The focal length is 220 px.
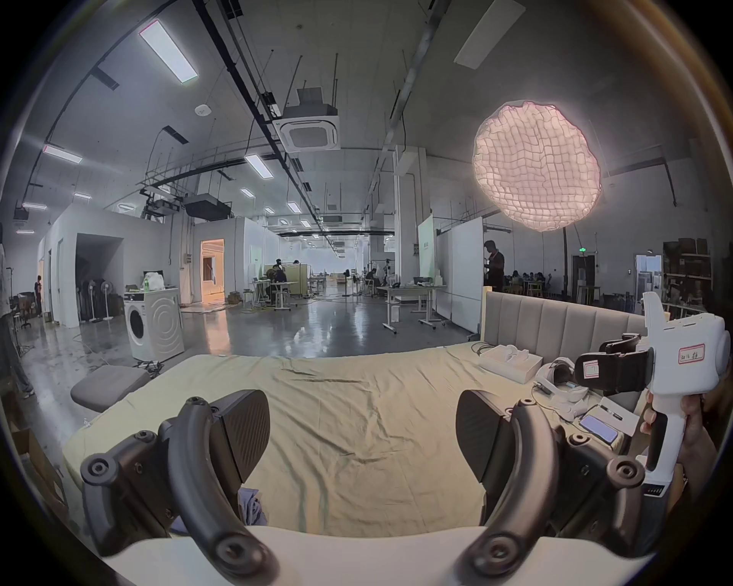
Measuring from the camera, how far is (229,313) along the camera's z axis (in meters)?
4.98

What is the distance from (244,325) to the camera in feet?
13.13

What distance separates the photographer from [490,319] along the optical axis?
129.1 cm

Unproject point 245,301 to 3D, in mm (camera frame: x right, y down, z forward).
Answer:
(-3800, 248, 6118)

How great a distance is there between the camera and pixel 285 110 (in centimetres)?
237.8

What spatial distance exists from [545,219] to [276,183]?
24.868 feet

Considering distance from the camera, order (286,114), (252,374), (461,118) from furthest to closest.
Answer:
(461,118) → (286,114) → (252,374)

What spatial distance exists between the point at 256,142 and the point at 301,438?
571.5 centimetres

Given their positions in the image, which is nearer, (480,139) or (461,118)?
(480,139)

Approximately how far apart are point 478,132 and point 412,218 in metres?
5.55

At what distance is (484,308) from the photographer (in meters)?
1.37

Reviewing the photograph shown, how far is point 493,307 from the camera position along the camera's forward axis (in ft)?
4.14

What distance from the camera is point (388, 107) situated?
401.7cm

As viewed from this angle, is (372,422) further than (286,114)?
No

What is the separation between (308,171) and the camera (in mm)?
7002

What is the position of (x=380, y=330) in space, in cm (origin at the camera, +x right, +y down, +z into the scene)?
(23.1, 62.2, 364.8)

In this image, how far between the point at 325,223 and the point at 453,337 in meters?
6.30

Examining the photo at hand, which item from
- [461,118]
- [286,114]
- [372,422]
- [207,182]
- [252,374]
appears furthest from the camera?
[207,182]

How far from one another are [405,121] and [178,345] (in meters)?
6.78

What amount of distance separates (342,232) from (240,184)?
4135 mm

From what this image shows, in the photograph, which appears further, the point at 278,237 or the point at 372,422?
the point at 278,237

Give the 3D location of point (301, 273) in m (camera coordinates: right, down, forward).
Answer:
(-2.205, -0.682, 7.047)

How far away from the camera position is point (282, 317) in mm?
4782
